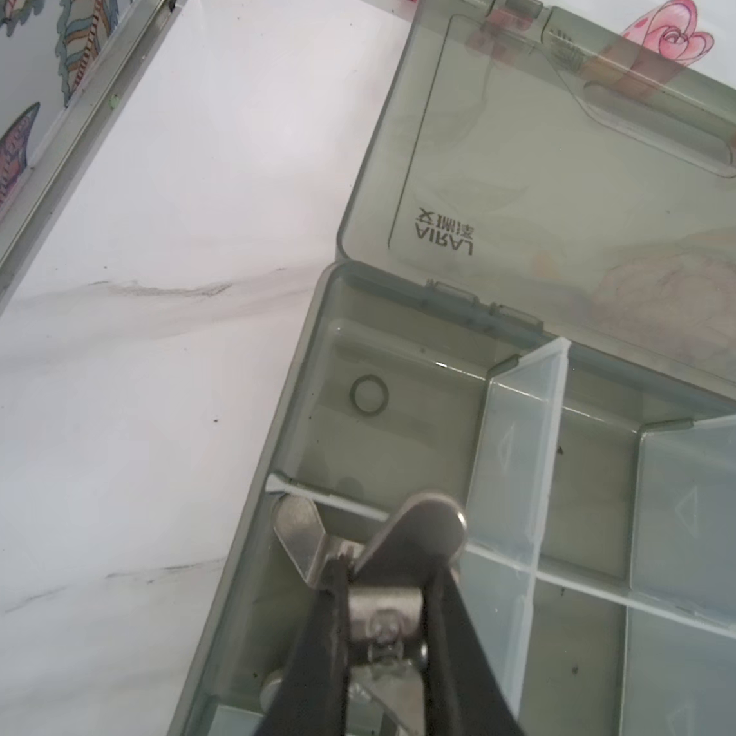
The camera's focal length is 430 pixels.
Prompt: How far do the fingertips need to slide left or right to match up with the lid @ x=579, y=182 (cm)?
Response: 10.0 centimetres to the right

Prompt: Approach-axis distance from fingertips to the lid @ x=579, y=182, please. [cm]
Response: 17.1 centimetres

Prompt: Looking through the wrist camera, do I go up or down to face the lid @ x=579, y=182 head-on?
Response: up

